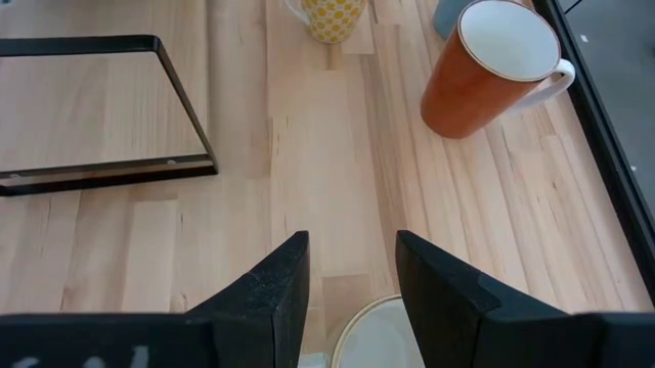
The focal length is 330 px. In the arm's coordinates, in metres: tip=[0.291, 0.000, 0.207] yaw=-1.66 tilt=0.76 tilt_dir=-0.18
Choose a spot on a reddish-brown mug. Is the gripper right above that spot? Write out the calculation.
Reddish-brown mug: pixel (501, 54)
Where the gripper would land: (318, 295)
Offset right in the picture: about 0.148 m
Offset up in the picture: about 0.192 m
Picture right, in the arm's axes = (cos(yaw), sin(yaw)) = (cos(-1.66), sin(-1.66)) = (-0.089, -0.996)
Picture up, in the arm's axes = (-sin(yaw), cos(yaw)) = (0.996, -0.089)
Move = offset right * picture right + offset up * picture up = 0.148 * (-0.089, -0.996) + 0.192 * (0.996, -0.089) = (0.178, -0.164) m
New position = tip + move = (0.291, 0.000) + (0.178, -0.164) = (0.469, -0.164) m
Length of the move = sqrt(0.178^2 + (-0.164)^2) = 0.242 m
Lined up (within 0.02 m)? 0.242 >= 0.02, so no
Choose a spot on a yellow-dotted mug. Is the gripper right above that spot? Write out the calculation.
Yellow-dotted mug: pixel (331, 15)
Where the gripper would land: (318, 295)
Offset right in the picture: about 0.003 m
Offset up in the picture: about 0.287 m
Picture right, in the arm's axes = (cos(yaw), sin(yaw)) = (cos(-1.66), sin(-1.66)) = (-0.089, -0.996)
Picture up, in the arm's axes = (-sin(yaw), cos(yaw)) = (0.996, -0.089)
Move = offset right * picture right + offset up * picture up = 0.003 * (-0.089, -0.996) + 0.287 * (0.996, -0.089) = (0.286, -0.029) m
New position = tip + move = (0.291, 0.000) + (0.286, -0.029) = (0.577, -0.029) m
Length of the move = sqrt(0.286^2 + (-0.029)^2) = 0.287 m
Lined up (within 0.02 m)? 0.287 >= 0.02, so no
